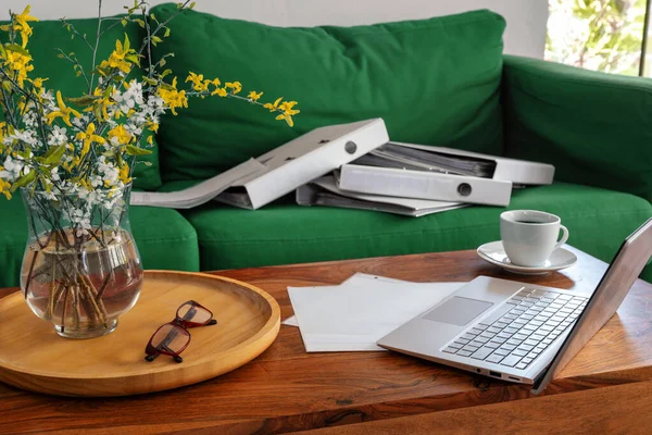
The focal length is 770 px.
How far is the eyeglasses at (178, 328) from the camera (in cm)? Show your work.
Opposite edges: (201, 304), (149, 361)
Real size ≈ 9.0 cm
Apparent size = √((201 - 149)² + (361 - 304)²) = 77 px
Depth = focal length · real size / apparent size = 770 · 9.0 / 77 = 90.0 cm
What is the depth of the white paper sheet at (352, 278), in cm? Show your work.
Opposite edges: (283, 323), (391, 278)
Real size ≈ 17.7 cm
Apparent size = √((391 - 283)² + (323 - 278)²) = 117 px
Depth = focal length · real size / apparent size = 770 · 17.7 / 117 = 116.5 cm
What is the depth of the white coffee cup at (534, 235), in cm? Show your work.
Opposite edges: (500, 235), (569, 235)
Real size ≈ 10.5 cm
Apparent size = 569 - 500 = 69 px
Depth = focal length · real size / apparent size = 770 · 10.5 / 69 = 117.2 cm
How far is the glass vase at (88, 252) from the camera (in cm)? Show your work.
Opposite edges: (78, 198), (78, 338)
Real size ≈ 15.6 cm
Apparent size = 338 - 198 = 140 px
Depth = focal length · real size / apparent size = 770 · 15.6 / 140 = 85.8 cm
